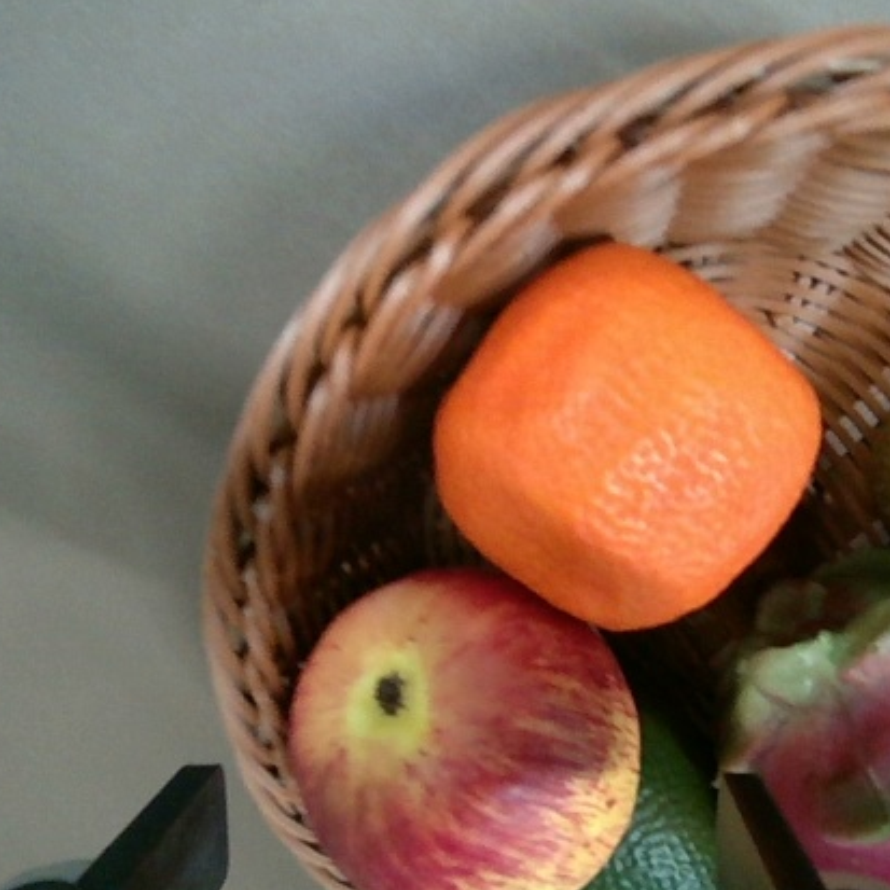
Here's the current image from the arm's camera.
**Turning the picture 90 degrees clockwise into portrait, which half would hold the orange fruit seen at <628, 432>, the bottom or top?**
Bottom

**Which direction, left or right, is a sideways-moving arm going if it passes over the apple before the orange fruit seen at <628, 432>?**
Right

